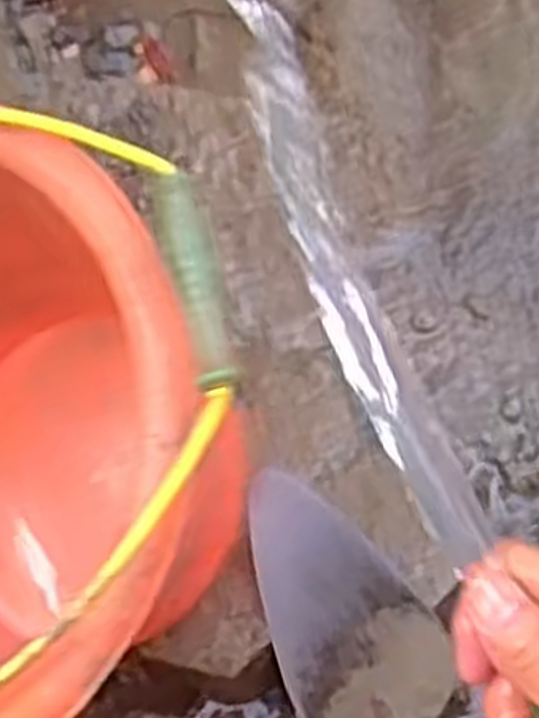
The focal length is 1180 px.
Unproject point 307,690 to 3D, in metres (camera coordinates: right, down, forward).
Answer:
(0.020, 0.177, 0.618)

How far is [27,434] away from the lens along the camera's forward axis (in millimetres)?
674

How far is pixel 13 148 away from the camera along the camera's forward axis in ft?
1.537

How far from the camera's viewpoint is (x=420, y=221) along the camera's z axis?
2.500ft

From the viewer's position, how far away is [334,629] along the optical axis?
613mm

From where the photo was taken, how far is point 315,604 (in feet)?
2.012

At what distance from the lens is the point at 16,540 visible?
666 mm

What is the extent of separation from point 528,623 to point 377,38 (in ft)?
1.794

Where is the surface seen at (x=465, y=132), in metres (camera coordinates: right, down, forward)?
(0.130, -0.149, 0.781)

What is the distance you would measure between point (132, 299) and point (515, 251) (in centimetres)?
37.4

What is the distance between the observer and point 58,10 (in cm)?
84.5

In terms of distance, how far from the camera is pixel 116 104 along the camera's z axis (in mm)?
799

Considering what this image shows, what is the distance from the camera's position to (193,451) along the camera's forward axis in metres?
0.395

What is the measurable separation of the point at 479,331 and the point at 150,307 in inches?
13.36

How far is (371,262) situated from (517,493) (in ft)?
0.574

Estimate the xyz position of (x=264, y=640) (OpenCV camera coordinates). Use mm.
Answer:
(-2, 149, 616)
